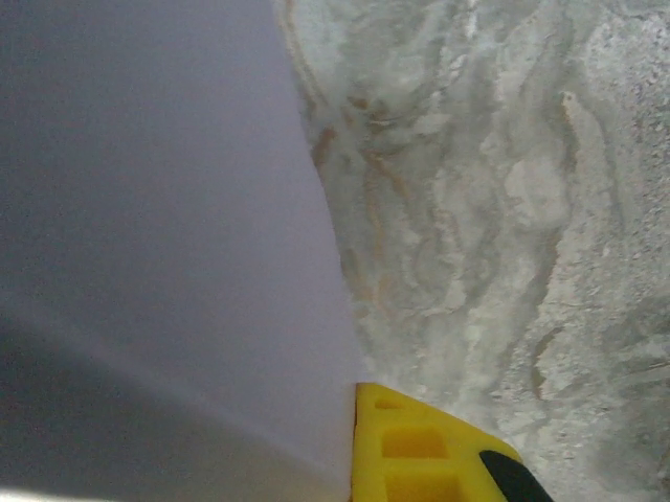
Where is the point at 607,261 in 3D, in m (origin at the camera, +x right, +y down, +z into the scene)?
(0.084, 0.003, 0.125)

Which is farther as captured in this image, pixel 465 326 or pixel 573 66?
pixel 465 326

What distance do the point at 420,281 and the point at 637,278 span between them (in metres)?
0.07

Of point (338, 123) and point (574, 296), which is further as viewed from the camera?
point (574, 296)

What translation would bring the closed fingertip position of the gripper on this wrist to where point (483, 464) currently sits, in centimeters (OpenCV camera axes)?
(2.0, -0.4, -3.4)

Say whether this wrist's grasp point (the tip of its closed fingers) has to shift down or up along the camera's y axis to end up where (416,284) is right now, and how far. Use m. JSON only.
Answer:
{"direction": "up", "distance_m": 0.024}

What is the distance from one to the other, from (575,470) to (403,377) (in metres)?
0.10

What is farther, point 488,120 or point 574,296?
point 574,296

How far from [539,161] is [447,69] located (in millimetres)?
36

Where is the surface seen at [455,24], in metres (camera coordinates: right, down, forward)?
(0.028, -0.053, 0.095)

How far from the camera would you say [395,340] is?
6.11 inches

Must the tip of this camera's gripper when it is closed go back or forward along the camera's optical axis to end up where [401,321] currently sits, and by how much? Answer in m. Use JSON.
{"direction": "forward", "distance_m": 0.056}

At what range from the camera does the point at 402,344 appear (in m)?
0.16

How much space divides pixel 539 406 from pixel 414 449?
0.394 ft

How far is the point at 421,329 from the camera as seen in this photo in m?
0.15

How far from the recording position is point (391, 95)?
0.347 feet

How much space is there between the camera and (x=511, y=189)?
11.6cm

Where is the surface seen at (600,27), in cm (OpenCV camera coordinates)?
(6.0, -5.1, 9.2)

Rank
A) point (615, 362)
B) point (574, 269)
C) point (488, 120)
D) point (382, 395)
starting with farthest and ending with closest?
1. point (615, 362)
2. point (574, 269)
3. point (488, 120)
4. point (382, 395)

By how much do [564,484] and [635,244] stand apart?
140mm

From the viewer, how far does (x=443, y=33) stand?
97mm

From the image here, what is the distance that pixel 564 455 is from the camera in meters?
0.18

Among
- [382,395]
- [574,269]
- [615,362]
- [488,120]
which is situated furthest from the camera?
[615,362]

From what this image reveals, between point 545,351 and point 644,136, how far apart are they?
0.265 ft

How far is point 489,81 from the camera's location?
10.1cm

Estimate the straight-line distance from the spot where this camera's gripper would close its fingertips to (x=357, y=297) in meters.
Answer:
0.06

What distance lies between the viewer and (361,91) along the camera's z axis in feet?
0.35
